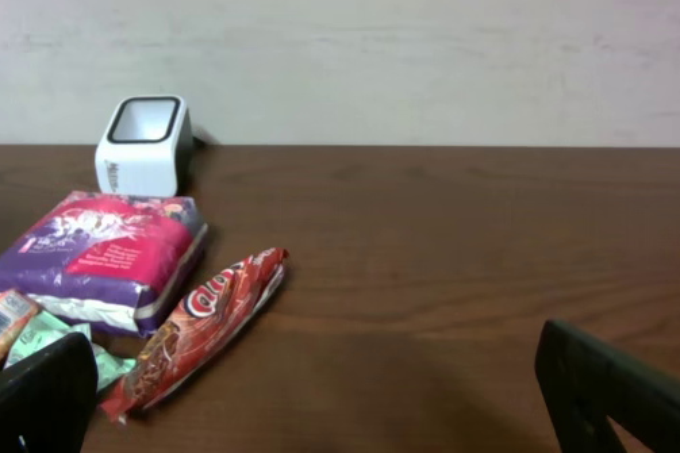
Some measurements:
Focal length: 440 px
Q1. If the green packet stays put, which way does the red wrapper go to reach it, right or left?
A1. left

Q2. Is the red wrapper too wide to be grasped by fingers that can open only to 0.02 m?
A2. yes

